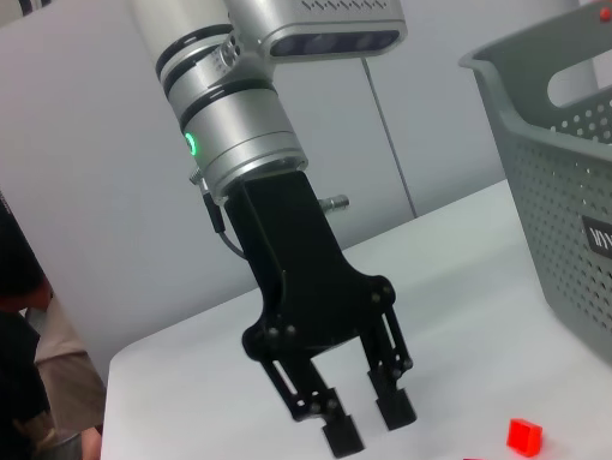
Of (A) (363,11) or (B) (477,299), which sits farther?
(B) (477,299)

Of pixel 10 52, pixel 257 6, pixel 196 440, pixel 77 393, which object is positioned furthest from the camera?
pixel 77 393

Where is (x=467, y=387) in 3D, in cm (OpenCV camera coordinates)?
(10.9, 10.7, 49.0)

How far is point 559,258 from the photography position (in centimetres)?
45.5

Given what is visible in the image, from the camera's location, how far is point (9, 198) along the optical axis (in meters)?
0.748

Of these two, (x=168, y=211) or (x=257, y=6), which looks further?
(x=168, y=211)

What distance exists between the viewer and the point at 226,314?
0.767 meters

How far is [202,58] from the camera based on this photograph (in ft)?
1.333

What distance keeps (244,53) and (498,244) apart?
14.69 inches

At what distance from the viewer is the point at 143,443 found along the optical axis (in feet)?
1.907

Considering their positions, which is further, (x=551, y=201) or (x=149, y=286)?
(x=149, y=286)

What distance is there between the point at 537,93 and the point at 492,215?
0.240m

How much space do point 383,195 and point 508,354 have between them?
0.359m

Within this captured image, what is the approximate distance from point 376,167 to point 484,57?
0.338m

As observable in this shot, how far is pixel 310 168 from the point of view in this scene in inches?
31.93

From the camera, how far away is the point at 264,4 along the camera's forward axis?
0.374 metres

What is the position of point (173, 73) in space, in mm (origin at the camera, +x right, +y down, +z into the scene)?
(-74, -87, 412)

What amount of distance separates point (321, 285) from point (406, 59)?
48.7cm

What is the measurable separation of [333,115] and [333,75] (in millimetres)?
44

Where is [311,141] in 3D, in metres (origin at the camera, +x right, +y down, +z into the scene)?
(0.006, -0.098, 0.803)

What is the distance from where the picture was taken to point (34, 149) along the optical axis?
2.433 ft

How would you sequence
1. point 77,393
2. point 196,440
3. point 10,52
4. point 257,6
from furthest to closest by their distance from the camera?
point 77,393 → point 10,52 → point 196,440 → point 257,6

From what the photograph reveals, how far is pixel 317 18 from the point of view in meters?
0.379
